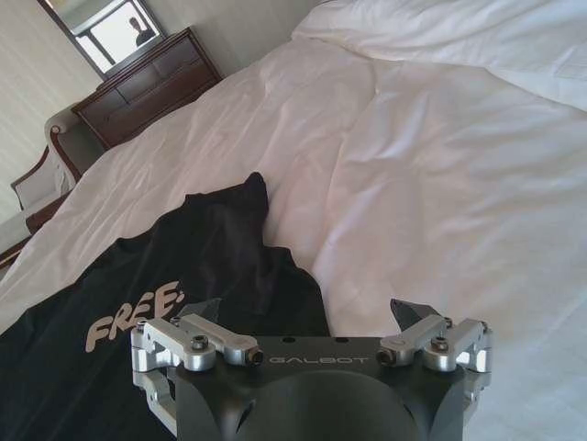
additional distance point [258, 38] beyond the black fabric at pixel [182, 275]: 2.810m
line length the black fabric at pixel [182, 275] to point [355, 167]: 0.275m
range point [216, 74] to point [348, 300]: 2.991m
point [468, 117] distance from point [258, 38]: 3.334m
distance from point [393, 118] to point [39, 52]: 3.682m
